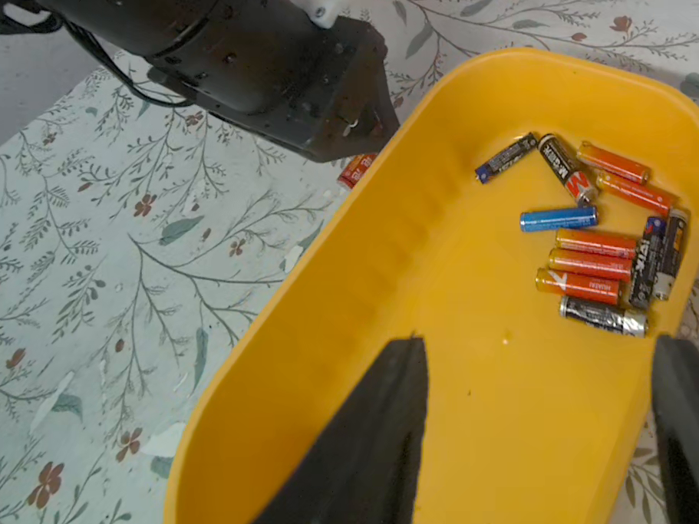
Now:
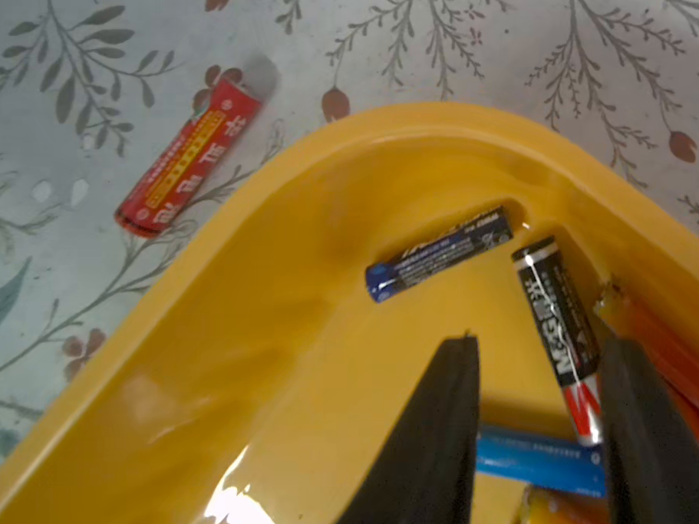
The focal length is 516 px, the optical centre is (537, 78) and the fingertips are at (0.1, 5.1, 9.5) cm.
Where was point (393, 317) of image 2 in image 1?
[490, 192]
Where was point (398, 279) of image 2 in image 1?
[491, 169]
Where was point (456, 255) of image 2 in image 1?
[514, 153]
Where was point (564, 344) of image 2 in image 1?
[561, 165]
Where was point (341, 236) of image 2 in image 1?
[463, 146]
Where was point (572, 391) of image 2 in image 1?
[569, 181]
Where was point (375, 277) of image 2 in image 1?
[481, 171]
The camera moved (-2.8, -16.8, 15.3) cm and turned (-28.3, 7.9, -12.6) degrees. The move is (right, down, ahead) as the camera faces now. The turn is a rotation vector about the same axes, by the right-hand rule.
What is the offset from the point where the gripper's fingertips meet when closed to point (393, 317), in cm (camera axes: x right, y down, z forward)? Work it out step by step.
Same point in image 1: (490, 192)
Lens distortion: small
Corrected for the turn = (490, 192) rotated by (28.3, -7.9, 12.6) degrees = (418, -89)
Shift in y = -89 − 317 = -406 px
Pixels from centre = -89 − 78 = -167 px
Depth = (focal length × move down − pixels from centre × move ahead) ÷ shift = (516 × (-16.8) − (-167) × 15.3) ÷ (-406) = (-8668.8 − (-2555.1)) ÷ (-406) = -6113.7 ÷ (-406) = 15.1 cm
Right of the camera ≈ -4.2 cm
Down from the camera ≈ 6.5 cm
From the fingertips = (right, down, depth) − fingertips = (-4.2, 6.5, 15.1) − (0.1, 5.1, 9.5) = (-4.3, 1.4, 5.6) cm
Between the fingers? no
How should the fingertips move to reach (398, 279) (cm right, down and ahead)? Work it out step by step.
Same point in image 1: (491, 169)
Lens distortion: small
Corrected for the turn = (491, 169) rotated by (28.3, -7.9, 12.6) degrees = (423, -114)
Shift in y = -114 − 279 = -393 px
Pixels from centre = -114 − 78 = -192 px
Depth = (focal length × move down − pixels from centre × move ahead) ÷ shift = (516 × (-16.8) − (-192) × 15.3) ÷ (-393) = (-8668.8 − (-2937.6)) ÷ (-393) = -5731.2 ÷ (-393) = 14.6 cm
Right of the camera ≈ -3.9 cm
Down from the camera ≈ 5.3 cm
From the fingertips = (right, down, depth) − fingertips = (-3.9, 5.3, 14.6) − (0.1, 5.1, 9.5) = (-4.0, 0.2, 5.1) cm
Between the fingers? no
